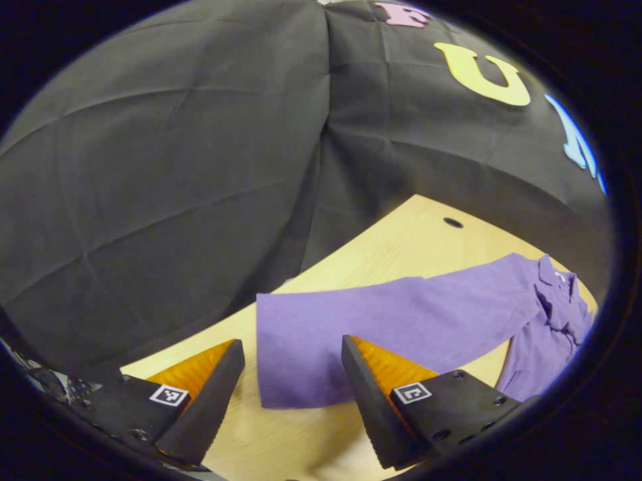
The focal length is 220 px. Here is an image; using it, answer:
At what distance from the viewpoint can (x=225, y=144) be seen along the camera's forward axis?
0.523 meters

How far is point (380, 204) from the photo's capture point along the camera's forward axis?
846 mm

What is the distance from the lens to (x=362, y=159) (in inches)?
31.88

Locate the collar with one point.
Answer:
(560, 294)

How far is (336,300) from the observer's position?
23.6 cm

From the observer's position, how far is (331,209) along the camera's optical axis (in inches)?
39.33

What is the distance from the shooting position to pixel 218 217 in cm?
60.4

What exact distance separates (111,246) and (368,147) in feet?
3.102

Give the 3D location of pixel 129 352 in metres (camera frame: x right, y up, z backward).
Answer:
(-0.665, -0.461, -0.420)

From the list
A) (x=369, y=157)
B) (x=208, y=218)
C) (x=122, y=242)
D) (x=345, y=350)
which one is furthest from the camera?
(x=369, y=157)

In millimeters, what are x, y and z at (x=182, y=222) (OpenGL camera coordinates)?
(-390, 61, -512)

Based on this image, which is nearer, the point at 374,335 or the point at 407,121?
the point at 374,335

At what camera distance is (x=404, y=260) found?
0.328 meters

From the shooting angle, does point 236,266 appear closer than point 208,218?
No

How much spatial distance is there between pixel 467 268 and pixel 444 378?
1.102 feet

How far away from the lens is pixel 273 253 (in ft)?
2.855

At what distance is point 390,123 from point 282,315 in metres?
0.803

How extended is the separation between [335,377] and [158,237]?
22.71 inches
